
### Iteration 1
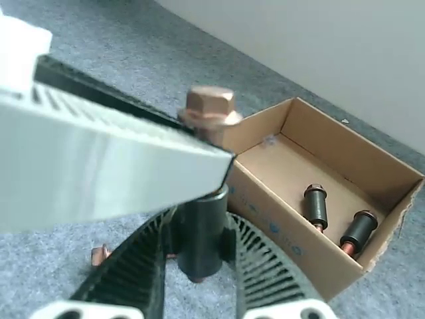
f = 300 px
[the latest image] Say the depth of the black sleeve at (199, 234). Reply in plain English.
10.3 cm, roughly.
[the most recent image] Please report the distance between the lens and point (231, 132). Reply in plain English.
28.4 cm from the camera.

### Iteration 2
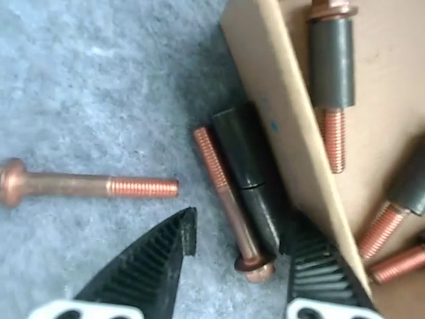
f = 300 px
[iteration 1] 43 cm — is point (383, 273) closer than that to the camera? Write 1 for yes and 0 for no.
1

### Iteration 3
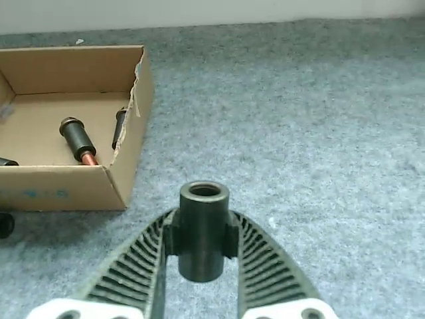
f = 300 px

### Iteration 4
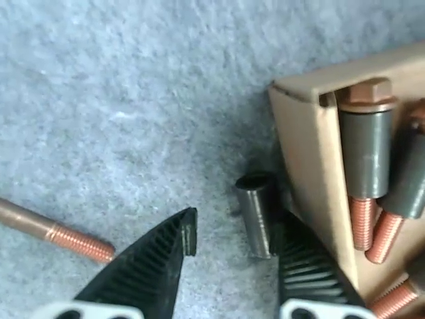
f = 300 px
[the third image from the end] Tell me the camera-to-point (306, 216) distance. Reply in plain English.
The camera is 11.5 cm from point (306, 216).
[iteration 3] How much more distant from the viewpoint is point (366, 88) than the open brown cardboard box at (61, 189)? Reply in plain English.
It's 10.4 cm deeper.
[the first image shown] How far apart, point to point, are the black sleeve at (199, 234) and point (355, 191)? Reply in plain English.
Around 26.4 cm, point to point.
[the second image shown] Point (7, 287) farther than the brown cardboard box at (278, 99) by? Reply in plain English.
Roughly 4.3 cm farther from the camera.
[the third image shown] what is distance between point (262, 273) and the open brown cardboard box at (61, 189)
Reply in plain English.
The distance is about 17.2 cm.
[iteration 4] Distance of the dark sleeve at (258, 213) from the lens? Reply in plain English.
Somewhere near 11.1 cm.
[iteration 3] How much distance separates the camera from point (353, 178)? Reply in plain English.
24.0 cm.
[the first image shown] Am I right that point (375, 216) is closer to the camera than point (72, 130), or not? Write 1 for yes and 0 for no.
0
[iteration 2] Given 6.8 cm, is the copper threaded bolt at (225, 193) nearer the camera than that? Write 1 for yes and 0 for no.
0
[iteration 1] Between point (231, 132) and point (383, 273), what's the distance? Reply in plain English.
About 17.7 cm.
